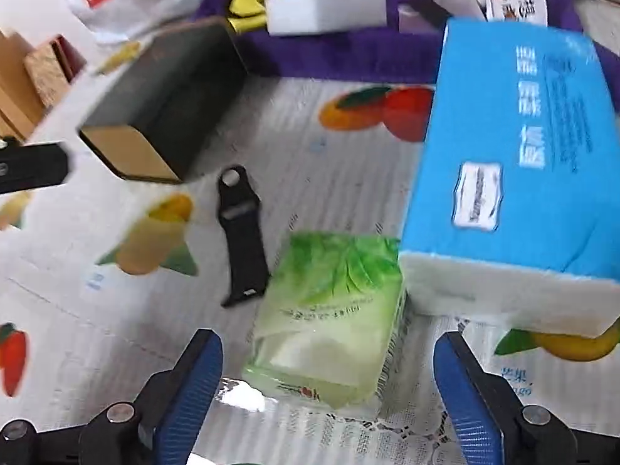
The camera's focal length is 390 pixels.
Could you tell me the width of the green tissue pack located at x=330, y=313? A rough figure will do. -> 0.06 meters.
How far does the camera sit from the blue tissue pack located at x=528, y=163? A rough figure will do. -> 0.12 meters.
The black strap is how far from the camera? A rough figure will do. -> 0.21 meters.
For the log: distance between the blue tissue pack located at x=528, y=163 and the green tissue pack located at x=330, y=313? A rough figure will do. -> 0.09 meters.
